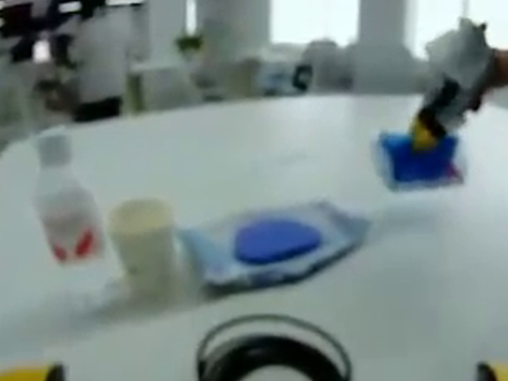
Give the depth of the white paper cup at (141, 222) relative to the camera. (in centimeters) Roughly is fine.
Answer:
32 cm
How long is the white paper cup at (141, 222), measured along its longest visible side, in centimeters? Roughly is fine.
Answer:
10 cm
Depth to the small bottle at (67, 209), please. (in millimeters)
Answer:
264 mm
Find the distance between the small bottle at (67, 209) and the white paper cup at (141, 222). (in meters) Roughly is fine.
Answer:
0.08 m
